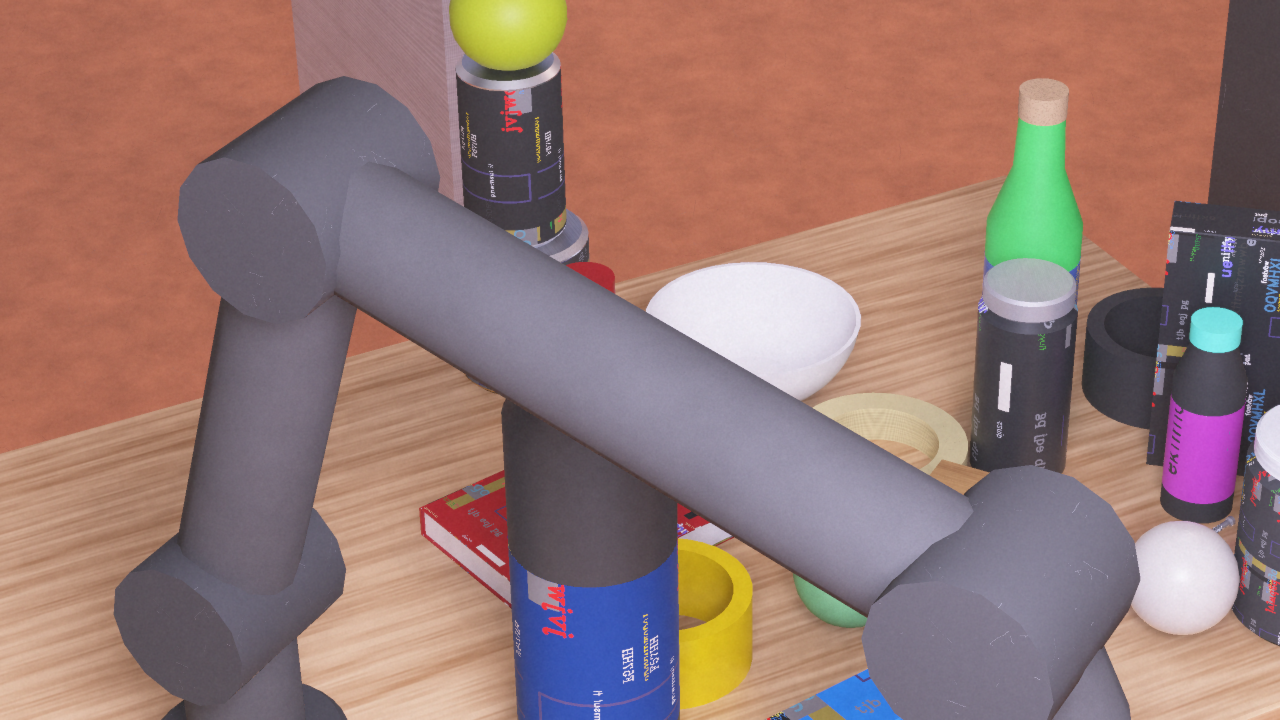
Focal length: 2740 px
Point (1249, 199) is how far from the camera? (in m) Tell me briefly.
Depth: 2.13 meters.
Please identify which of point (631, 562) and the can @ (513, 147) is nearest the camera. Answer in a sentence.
Point (631, 562) is the nearer one.
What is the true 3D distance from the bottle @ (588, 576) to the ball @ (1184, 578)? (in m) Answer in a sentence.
It comes to 0.37 meters.
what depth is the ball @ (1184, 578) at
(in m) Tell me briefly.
1.55 meters, roughly.
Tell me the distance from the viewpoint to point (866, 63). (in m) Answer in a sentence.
I'd say 4.04 meters.
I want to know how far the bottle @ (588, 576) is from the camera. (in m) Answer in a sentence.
I'd say 1.38 meters.
